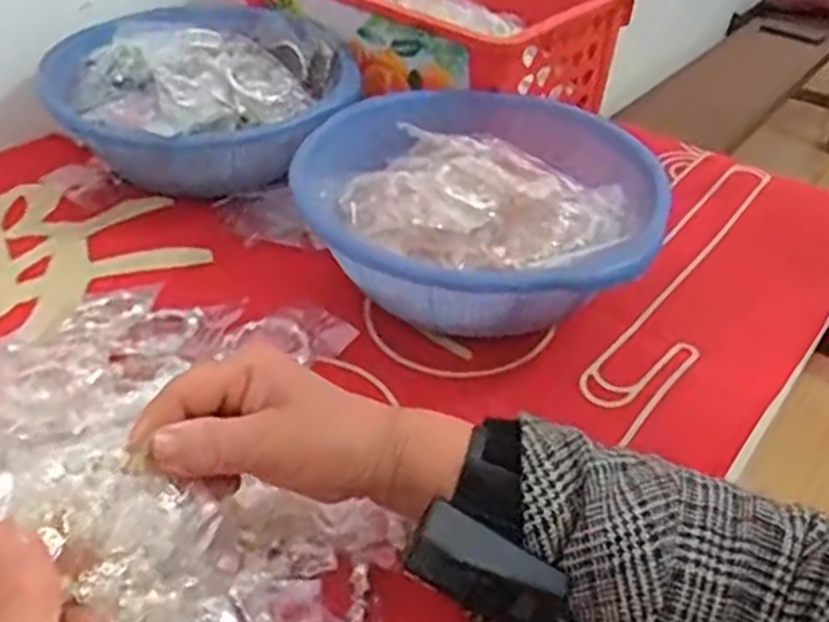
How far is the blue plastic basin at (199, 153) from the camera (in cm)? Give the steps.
Endpoints: (37, 96), (361, 96)
Physical size ~ 29.9 cm
Apparent size = 361 - 37 = 324 px
Focal length ~ 770 px
Depth = focal length * physical size / apparent size = 770 * 29.9 / 324 = 71.1 cm
